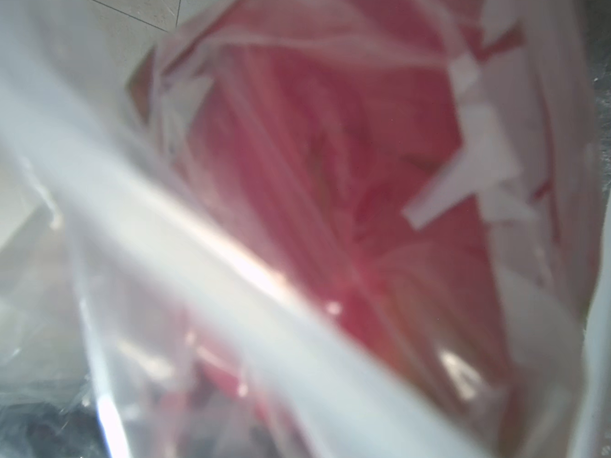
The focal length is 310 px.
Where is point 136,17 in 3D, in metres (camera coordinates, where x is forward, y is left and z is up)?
(0.581, 0.295, 0.348)

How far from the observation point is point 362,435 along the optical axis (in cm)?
13.3

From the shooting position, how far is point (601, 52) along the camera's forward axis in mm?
301

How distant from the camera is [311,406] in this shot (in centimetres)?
14.0

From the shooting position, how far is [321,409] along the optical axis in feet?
0.453

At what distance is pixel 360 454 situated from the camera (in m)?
0.067

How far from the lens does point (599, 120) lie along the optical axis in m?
0.293

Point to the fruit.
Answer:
(341,148)

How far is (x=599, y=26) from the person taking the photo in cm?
30.7

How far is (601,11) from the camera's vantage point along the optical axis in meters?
0.307
